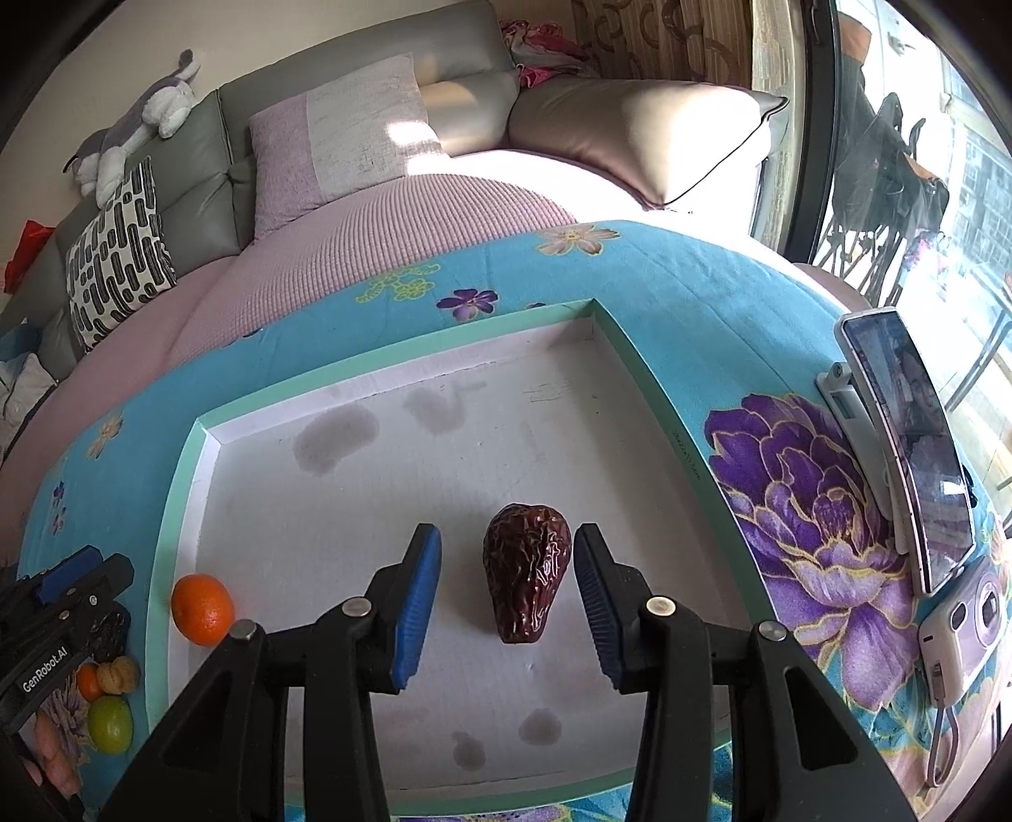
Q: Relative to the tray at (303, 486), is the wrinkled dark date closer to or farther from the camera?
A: closer
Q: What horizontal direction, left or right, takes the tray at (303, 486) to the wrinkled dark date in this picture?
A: right
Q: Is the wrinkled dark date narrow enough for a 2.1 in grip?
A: yes
